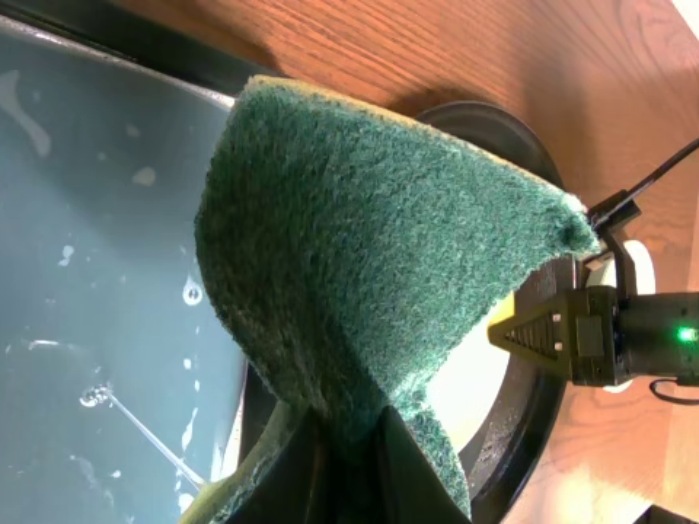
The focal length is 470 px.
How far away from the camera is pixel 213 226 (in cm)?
9.3

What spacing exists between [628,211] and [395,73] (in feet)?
0.630

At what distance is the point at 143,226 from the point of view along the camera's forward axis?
0.680ft

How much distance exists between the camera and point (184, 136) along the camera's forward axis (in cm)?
21.5

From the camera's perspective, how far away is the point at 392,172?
0.296ft

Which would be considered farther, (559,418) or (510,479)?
(559,418)

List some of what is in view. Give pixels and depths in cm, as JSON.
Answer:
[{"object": "teal tray", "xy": [12, 262], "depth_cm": 17.6}, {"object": "sponge", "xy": [361, 249], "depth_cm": 8.9}]

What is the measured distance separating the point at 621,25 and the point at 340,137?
617mm

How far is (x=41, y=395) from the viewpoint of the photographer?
0.613 ft

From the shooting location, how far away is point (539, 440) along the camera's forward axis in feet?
1.536

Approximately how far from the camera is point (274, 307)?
0.300 feet

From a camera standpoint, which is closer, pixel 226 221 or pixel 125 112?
pixel 226 221

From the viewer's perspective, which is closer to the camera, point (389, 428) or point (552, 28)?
point (389, 428)

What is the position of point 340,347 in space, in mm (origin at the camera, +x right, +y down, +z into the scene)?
(-2, 16, 88)

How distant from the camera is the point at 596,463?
0.627 metres

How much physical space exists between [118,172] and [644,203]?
0.679 meters

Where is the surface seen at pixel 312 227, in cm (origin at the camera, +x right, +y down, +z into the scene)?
(-0.7, -0.6, 8.8)

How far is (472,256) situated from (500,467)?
1.369ft
